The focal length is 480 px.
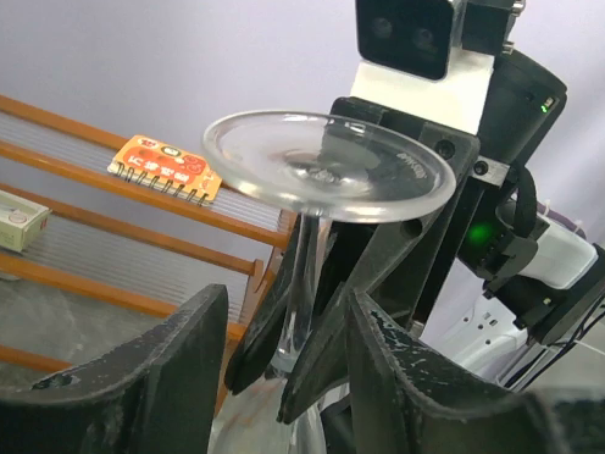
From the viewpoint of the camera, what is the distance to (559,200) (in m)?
0.743

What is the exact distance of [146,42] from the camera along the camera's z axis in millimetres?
706

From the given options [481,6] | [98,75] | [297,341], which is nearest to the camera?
[297,341]

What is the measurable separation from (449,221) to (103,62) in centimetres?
69.5

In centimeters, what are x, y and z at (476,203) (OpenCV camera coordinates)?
(7.5, -1.0, 20.5)

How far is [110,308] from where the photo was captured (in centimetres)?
70.6

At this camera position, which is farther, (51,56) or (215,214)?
(51,56)

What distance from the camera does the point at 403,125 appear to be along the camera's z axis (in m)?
0.197

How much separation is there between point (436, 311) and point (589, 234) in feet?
0.906

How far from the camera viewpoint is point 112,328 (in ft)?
2.217

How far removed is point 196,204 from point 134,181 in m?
0.063

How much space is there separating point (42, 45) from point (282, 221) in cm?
51.9

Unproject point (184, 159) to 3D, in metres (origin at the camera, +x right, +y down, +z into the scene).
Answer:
(-0.127, -0.073, 0.518)

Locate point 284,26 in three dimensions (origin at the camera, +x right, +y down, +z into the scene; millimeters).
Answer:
(-24, -276, 663)

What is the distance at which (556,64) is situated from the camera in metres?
0.661

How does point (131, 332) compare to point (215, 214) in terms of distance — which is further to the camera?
point (131, 332)

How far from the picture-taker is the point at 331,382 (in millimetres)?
163

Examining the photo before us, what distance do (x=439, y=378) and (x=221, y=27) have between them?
2.233 ft

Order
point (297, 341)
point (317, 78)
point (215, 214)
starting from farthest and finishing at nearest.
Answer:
point (317, 78)
point (215, 214)
point (297, 341)

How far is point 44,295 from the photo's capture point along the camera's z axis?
2.228 ft

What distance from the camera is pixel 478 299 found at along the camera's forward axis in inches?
21.09

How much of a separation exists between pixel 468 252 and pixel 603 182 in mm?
546

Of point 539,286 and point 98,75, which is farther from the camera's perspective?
point 98,75
